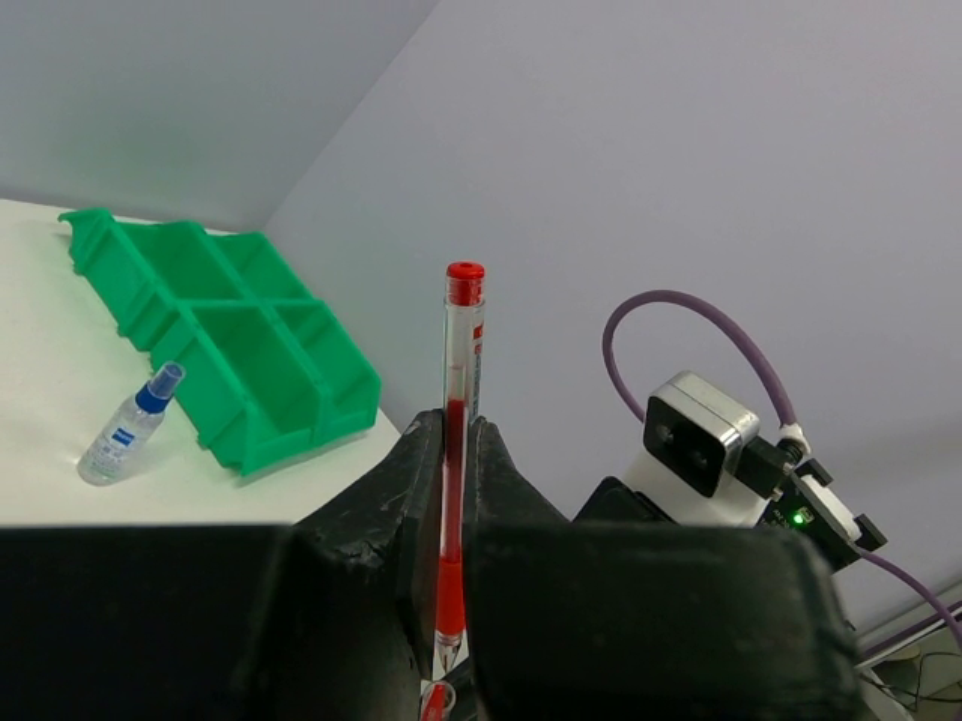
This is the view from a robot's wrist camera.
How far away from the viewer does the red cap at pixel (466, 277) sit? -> 0.104 m
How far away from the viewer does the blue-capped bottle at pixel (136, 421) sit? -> 0.446 m
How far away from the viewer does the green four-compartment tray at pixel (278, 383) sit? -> 0.673 m
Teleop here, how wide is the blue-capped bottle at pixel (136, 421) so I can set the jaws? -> 0.028 m
